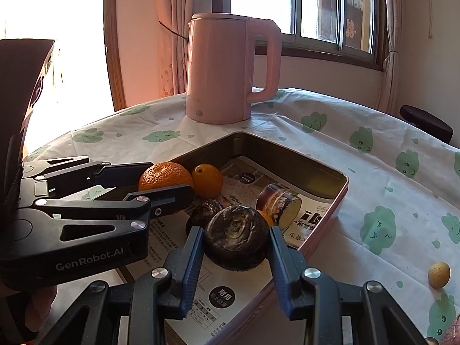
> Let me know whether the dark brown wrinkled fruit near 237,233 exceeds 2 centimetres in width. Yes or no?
Yes.
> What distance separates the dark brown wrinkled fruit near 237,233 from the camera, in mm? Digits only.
107
